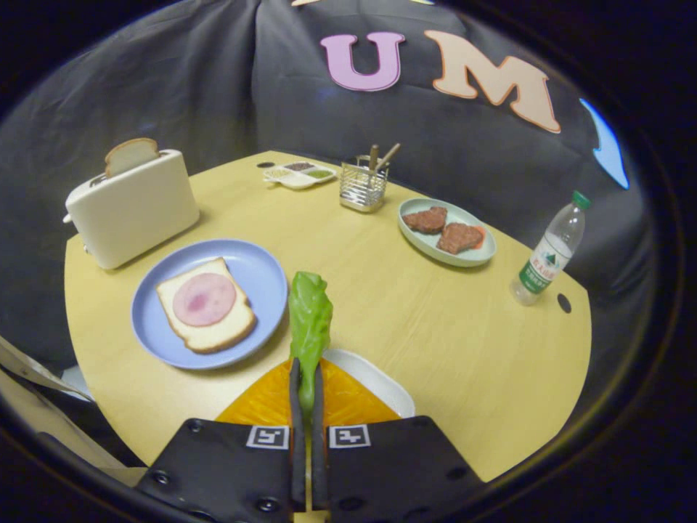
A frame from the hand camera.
Q1. Where in the image do you see a toaster, and how far from the camera (in centimetres)?
A1. (134,210), 24 centimeters

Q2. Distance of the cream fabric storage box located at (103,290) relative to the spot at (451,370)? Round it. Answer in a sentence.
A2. There isn't a cream fabric storage box in this view.

Q3. Where along the depth axis is the lettuce leaf, counting from the camera? Round it. Tell me briefly.
A3. Approximately 14 centimeters.

Q4. Where in the image do you see a blue plate, and how far from the camera (in centimetres)?
A4. (261,273), 30 centimeters

Q5. Locate a bread slice and estimate the distance from the camera (centimetres).
A5. (129,155), 20 centimeters

